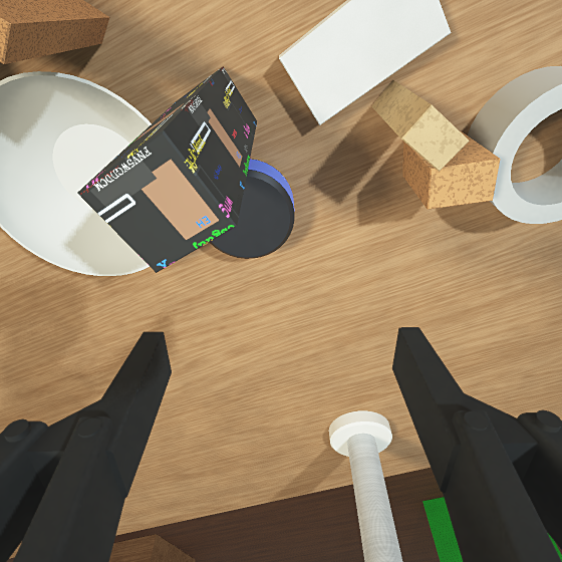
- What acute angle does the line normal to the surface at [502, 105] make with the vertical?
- 90°
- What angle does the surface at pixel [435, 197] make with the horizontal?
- 1°
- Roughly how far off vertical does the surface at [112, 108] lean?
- 46°
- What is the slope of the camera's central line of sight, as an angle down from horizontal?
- 54°
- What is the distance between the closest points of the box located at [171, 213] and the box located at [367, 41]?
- 0.040m
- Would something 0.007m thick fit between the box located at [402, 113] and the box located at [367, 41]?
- yes
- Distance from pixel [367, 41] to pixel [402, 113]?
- 0.061m
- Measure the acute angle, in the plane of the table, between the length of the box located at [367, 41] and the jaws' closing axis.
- 34°
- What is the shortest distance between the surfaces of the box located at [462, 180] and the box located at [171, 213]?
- 0.124m
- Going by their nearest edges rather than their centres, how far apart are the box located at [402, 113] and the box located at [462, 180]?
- 0.007m
